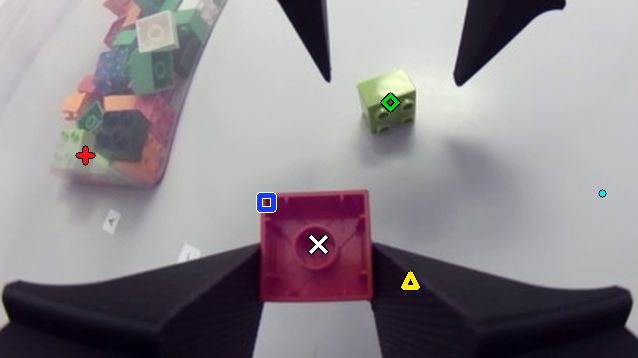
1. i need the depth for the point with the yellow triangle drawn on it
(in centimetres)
Approx. 7.1 centimeters
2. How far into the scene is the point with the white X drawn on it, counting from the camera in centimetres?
Approx. 10.4 centimeters
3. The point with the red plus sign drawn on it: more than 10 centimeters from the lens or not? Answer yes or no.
Yes
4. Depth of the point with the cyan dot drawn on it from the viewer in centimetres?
Approx. 17.7 centimeters
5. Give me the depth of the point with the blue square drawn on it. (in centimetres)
Approx. 10.6 centimeters
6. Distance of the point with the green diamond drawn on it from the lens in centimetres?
Approx. 20.2 centimeters
